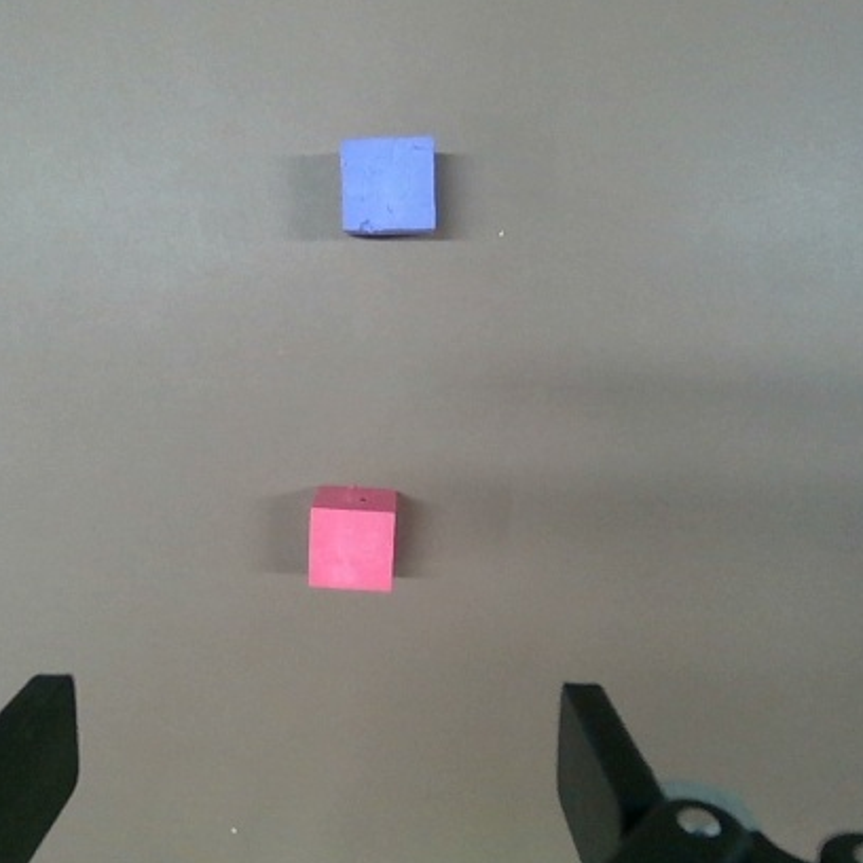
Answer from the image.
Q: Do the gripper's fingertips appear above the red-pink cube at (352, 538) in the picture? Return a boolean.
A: False.
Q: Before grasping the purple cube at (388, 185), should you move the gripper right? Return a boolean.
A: true
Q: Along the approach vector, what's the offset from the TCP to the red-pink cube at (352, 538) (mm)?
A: 413 mm or so.
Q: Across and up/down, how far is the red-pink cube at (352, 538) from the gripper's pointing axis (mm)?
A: The gripper should go 3 mm to the left and 58 mm down.
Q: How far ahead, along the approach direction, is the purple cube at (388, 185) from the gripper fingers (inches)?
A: Around 15.2 in to go.
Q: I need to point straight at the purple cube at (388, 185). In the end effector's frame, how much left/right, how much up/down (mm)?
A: The in-plane displacement from the gripper axis to the purple cube at (388, 185) amounts to 21 mm to the right and 182 mm up.
